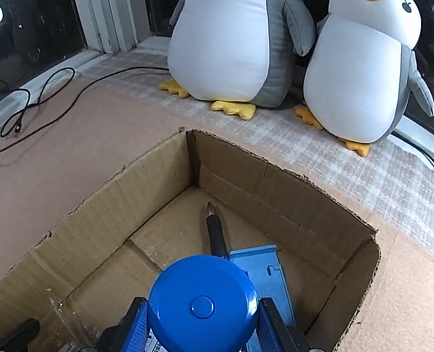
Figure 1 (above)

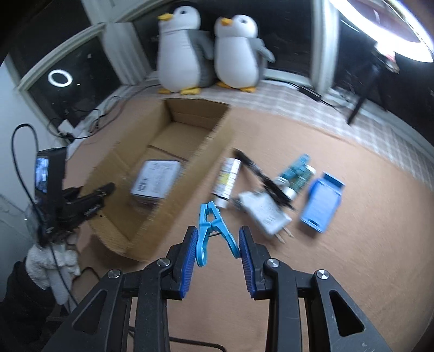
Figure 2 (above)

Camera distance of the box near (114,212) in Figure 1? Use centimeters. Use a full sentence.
The box near (114,212) in Figure 1 sits 18.7 cm from the camera.

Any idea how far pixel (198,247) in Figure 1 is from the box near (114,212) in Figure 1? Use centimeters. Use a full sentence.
The box near (114,212) in Figure 1 lies at a distance from pixel (198,247) in Figure 1 of about 7.0 cm.

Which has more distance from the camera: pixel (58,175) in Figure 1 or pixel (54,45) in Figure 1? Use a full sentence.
Comparing how far pixel (54,45) in Figure 1 and pixel (58,175) in Figure 1 are from the camera, the farther is pixel (54,45) in Figure 1.

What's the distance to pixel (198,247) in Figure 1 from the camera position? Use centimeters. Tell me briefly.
The scene depth at pixel (198,247) in Figure 1 is 20.1 cm.

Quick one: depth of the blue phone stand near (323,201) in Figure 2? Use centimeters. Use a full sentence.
Seen from the camera, the blue phone stand near (323,201) in Figure 2 lies at a depth of 18.6 cm.

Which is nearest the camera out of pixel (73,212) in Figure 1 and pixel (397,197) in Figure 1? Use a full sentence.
Between pixel (73,212) in Figure 1 and pixel (397,197) in Figure 1, the lens is nearest to pixel (73,212) in Figure 1.

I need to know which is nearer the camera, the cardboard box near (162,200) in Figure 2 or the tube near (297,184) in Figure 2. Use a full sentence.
In the comparison between the cardboard box near (162,200) in Figure 2 and the tube near (297,184) in Figure 2, the closer to the camera is the cardboard box.

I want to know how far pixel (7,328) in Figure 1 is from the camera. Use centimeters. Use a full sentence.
The distance from the camera to pixel (7,328) in Figure 1 comes out to 12.9 cm.

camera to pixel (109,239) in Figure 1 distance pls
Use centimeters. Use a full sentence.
As far as I can tell, pixel (109,239) in Figure 1 is 19.3 cm from the camera.

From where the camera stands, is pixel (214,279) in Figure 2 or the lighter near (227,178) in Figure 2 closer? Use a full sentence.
Between pixel (214,279) in Figure 2 and the lighter near (227,178) in Figure 2, the lens is nearest to pixel (214,279) in Figure 2.

